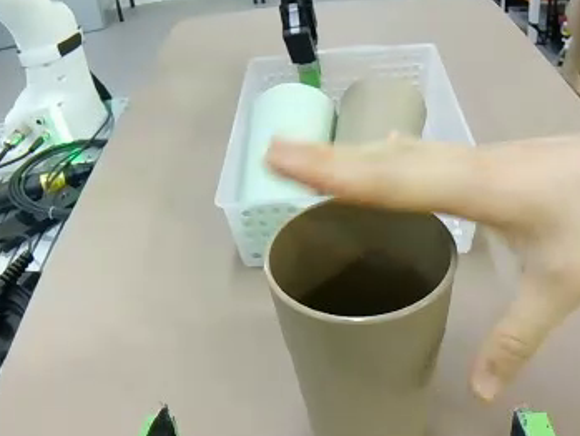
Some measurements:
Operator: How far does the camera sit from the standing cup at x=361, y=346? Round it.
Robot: about 24 centimeters
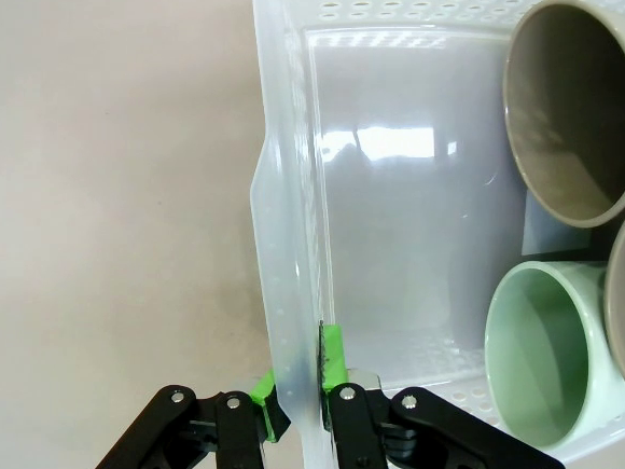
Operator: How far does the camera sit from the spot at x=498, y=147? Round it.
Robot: about 17 centimeters
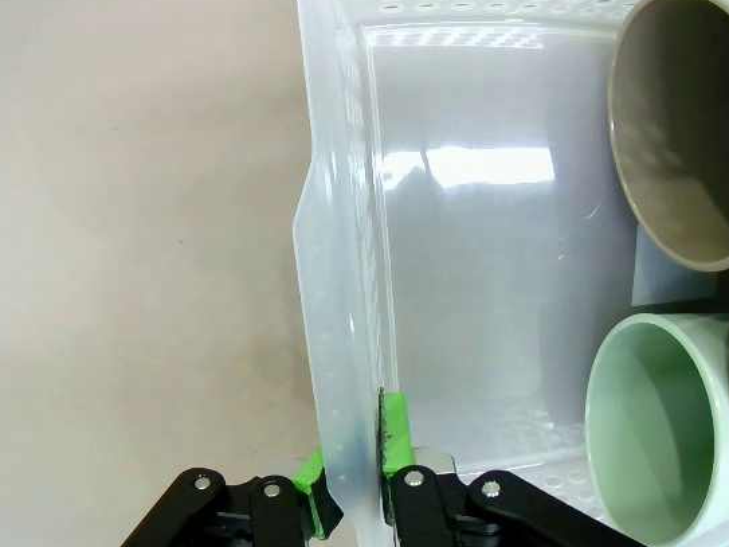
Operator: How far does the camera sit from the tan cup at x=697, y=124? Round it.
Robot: about 15 centimeters
